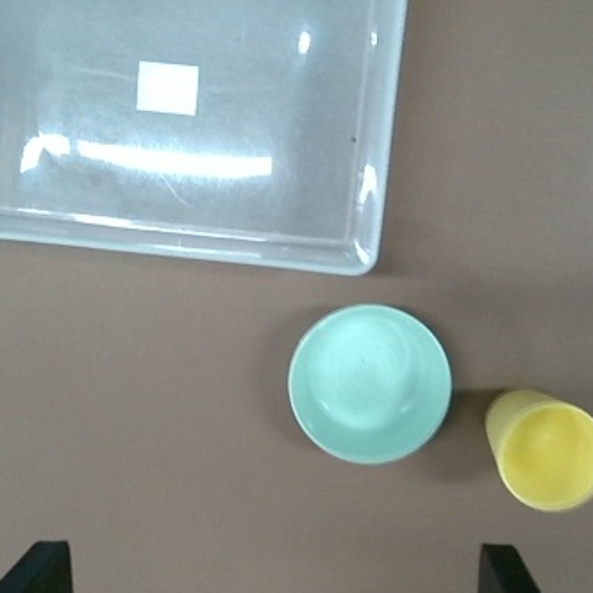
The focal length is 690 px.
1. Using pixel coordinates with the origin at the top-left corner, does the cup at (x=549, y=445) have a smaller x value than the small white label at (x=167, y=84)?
no
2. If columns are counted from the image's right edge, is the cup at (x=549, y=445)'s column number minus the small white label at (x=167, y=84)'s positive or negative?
negative
